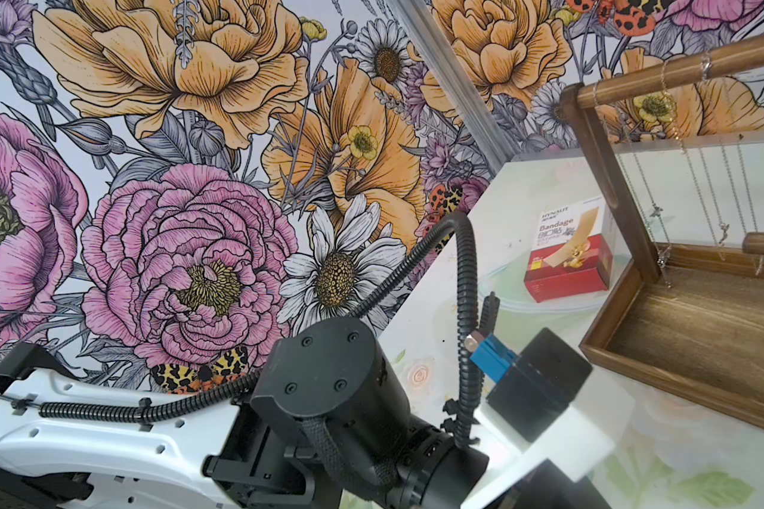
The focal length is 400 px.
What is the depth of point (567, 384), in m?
0.149
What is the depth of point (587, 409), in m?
0.145
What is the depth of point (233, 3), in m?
0.627
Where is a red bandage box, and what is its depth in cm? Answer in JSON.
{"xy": [571, 257], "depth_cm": 53.6}
